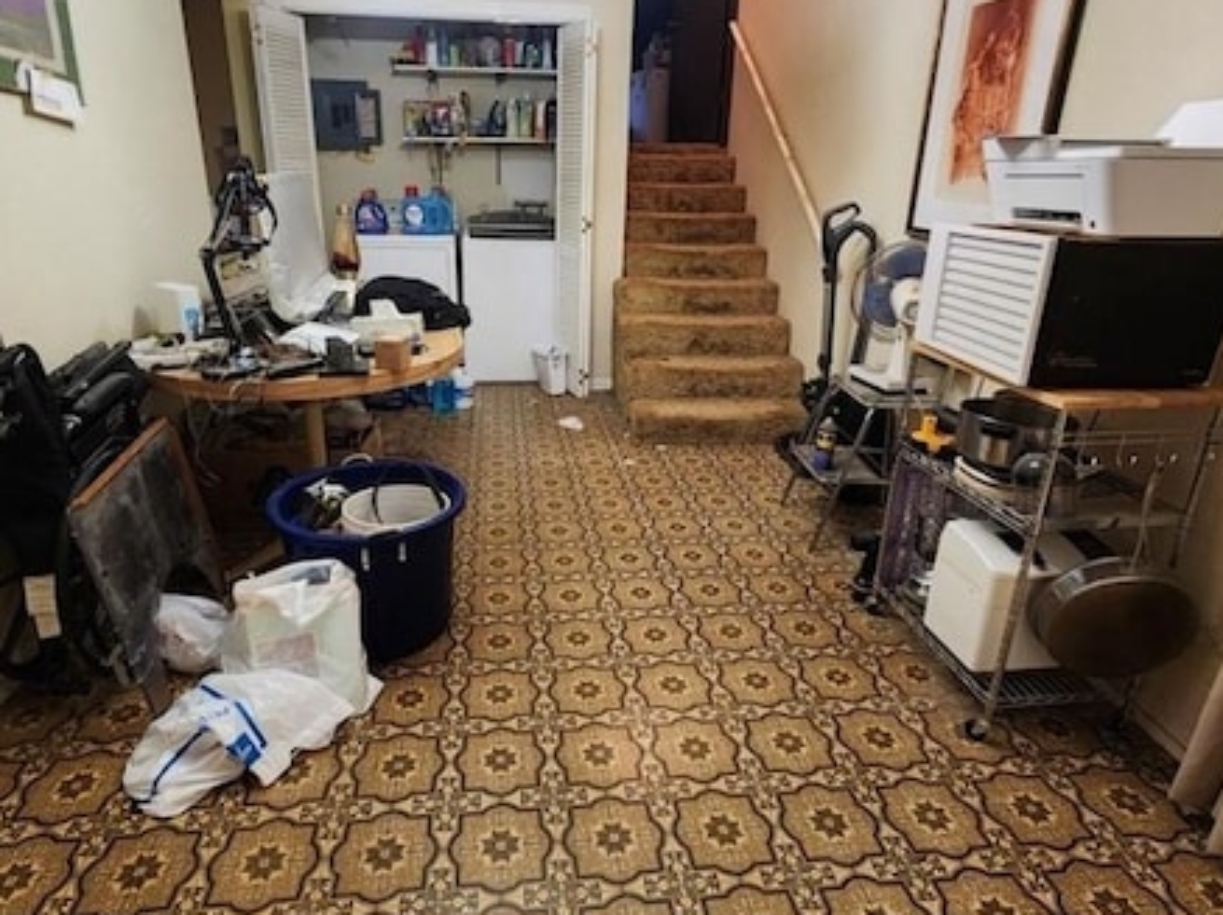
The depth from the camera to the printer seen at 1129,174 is 136cm.
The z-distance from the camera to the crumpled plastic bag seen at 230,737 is 143cm.
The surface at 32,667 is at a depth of 159cm.
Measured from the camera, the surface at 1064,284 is 142cm away.
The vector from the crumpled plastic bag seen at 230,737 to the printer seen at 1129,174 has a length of 168cm.
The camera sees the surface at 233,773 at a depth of 145cm.
